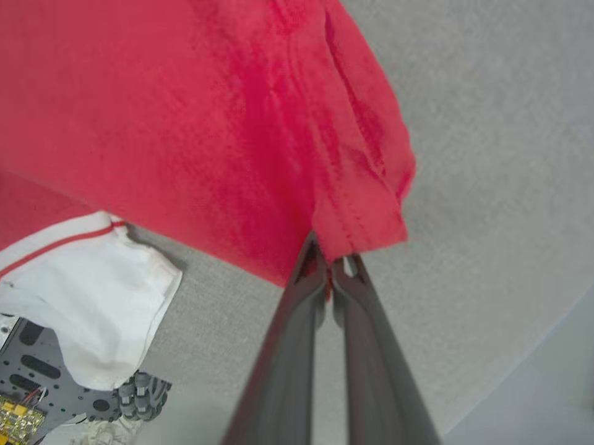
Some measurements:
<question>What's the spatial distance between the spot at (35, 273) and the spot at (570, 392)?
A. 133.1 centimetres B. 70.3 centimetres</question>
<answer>A.</answer>
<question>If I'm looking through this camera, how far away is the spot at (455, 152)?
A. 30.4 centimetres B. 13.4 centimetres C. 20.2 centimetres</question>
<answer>C.</answer>
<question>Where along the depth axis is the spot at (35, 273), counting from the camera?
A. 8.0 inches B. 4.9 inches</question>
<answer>A.</answer>
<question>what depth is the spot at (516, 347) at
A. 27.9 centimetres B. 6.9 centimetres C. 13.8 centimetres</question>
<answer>A.</answer>
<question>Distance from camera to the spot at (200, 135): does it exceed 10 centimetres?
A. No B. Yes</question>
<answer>B.</answer>
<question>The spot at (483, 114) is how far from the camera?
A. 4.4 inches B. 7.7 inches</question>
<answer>B.</answer>
